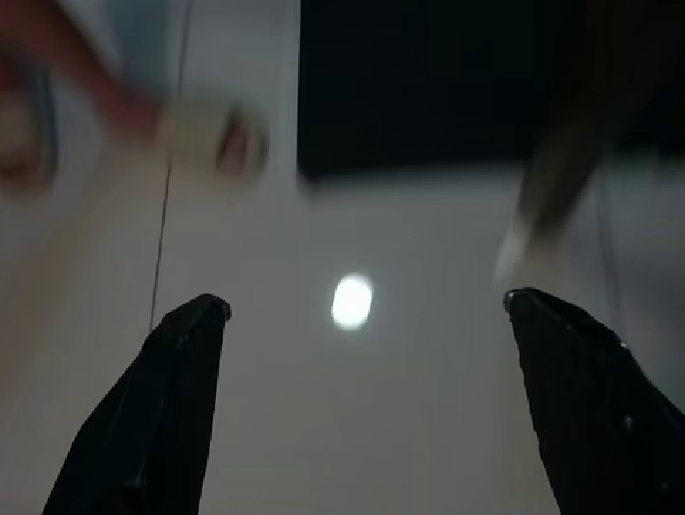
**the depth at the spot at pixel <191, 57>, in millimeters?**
807 millimeters.

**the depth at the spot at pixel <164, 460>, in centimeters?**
7.5 centimeters.

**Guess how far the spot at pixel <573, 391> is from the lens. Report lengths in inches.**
3.5 inches.

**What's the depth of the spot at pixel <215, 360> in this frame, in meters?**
0.105 meters.

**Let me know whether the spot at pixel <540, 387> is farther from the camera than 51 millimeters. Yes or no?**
Yes.

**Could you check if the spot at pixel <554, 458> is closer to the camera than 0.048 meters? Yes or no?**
No.

